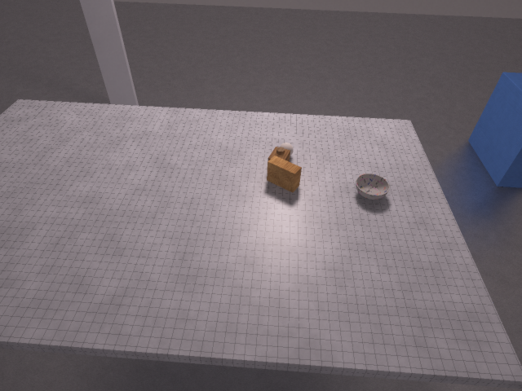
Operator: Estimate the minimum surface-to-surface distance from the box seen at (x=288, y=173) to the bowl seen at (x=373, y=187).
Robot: 0.145 meters
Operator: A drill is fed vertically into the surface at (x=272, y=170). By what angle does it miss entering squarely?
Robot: 90°
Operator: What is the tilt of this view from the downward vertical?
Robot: 47°
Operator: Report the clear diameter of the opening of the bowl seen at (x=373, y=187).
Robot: 0.082 meters
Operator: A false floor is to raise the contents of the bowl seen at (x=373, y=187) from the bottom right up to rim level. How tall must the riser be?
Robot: 0.028 meters
